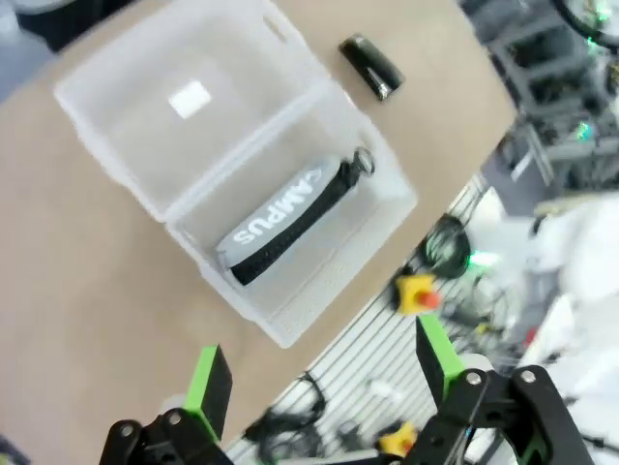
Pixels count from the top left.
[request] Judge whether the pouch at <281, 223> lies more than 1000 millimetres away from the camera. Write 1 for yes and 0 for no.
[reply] 0
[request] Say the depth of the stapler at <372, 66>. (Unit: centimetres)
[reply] Estimated at 50.5 centimetres.
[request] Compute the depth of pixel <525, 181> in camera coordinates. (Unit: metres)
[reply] Depth: 2.179 metres.
